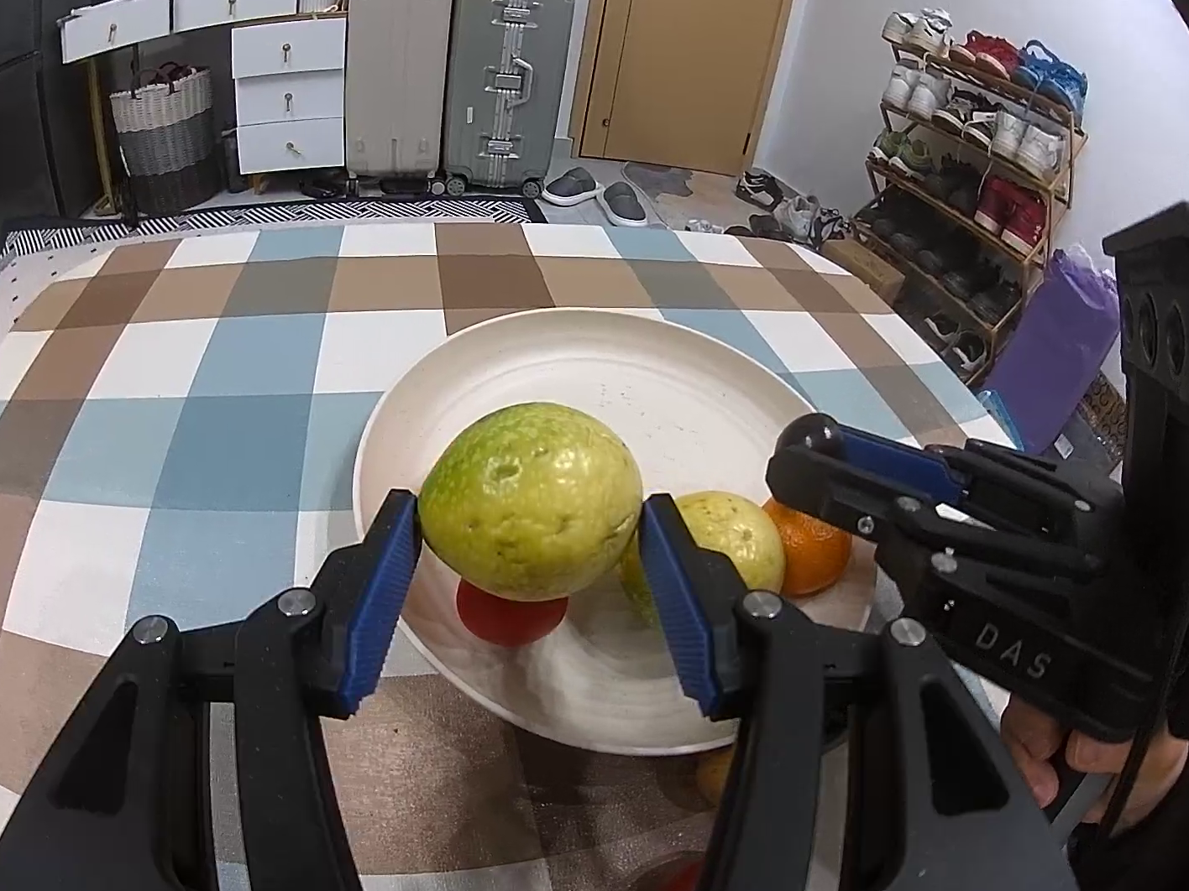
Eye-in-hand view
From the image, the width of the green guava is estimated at 2 inches.
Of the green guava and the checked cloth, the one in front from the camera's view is the green guava.
